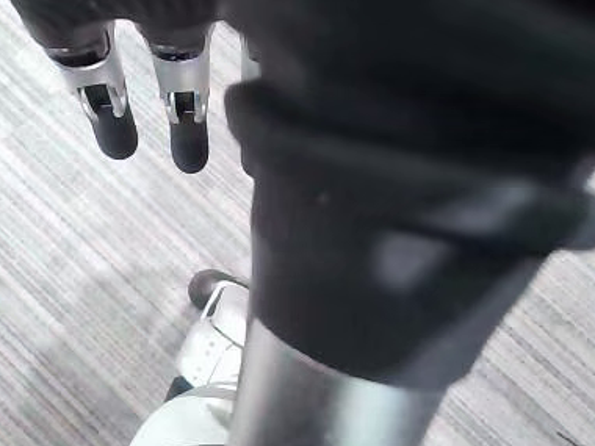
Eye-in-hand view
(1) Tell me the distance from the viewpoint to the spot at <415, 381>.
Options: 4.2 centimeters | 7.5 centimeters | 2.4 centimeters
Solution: 7.5 centimeters
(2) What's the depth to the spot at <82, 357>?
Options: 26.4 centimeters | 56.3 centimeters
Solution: 56.3 centimeters
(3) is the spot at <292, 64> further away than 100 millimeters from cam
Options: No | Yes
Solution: No
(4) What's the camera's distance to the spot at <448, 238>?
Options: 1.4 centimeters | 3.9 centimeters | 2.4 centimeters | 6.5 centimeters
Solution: 6.5 centimeters
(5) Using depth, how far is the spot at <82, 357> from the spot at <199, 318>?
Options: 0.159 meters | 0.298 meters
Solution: 0.159 meters
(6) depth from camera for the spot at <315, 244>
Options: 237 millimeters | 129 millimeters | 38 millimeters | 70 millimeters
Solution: 70 millimeters
